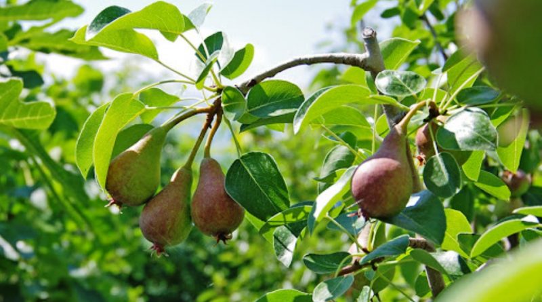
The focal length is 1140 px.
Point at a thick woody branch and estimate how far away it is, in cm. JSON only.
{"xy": [309, 61], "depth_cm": 85.8}
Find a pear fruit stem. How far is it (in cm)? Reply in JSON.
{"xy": [200, 137], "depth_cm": 85.4}
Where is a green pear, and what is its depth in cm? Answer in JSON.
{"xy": [169, 213], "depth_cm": 83.8}
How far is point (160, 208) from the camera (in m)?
0.838
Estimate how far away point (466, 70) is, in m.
0.824
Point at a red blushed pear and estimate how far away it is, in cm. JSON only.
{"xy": [386, 176], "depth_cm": 70.5}
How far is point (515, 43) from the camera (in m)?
0.465
